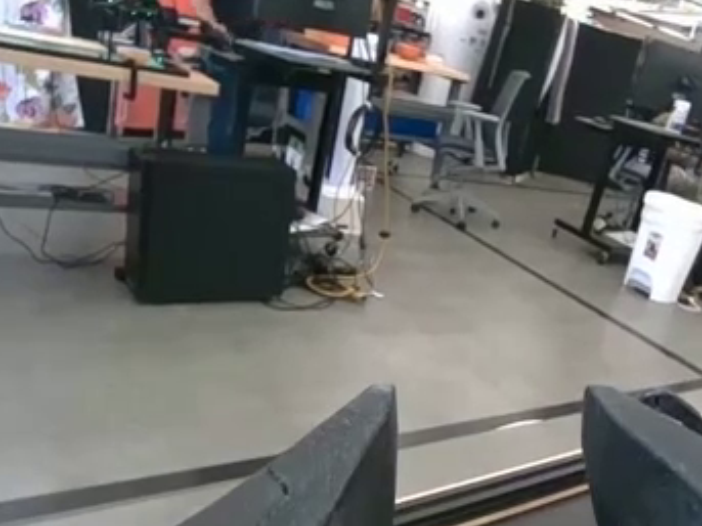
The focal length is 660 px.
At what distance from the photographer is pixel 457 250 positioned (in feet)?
14.381

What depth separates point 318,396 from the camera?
2.384 m

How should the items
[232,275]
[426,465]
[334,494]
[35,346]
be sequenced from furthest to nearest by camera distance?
[232,275] > [35,346] > [426,465] > [334,494]

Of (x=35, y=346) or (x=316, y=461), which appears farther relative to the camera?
(x=35, y=346)

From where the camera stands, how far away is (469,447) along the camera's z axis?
2232 mm

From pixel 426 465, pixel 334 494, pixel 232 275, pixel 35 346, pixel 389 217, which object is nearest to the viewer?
pixel 334 494

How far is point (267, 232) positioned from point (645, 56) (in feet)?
10.288

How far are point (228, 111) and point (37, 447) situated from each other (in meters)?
1.614

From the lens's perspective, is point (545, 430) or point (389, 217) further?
point (389, 217)

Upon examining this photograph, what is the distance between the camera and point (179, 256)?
2795 millimetres

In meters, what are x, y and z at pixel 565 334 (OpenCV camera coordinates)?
(1.136, 0.377, 3.381)

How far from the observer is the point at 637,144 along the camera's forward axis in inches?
176.87

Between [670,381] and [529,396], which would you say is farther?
[670,381]

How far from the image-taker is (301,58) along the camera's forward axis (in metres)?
3.235

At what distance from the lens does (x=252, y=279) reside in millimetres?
2991

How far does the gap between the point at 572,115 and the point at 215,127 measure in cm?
339.5

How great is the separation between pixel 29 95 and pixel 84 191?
47.11 inches

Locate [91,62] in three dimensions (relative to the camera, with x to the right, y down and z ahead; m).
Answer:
(-0.932, -0.726, 2.571)

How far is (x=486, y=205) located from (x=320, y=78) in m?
2.527

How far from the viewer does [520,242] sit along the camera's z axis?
4.848m

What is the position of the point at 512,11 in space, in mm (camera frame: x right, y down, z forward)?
(1272, -1966, 5156)

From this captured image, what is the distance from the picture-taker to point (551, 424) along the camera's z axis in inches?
97.87

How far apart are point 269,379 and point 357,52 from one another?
1947mm
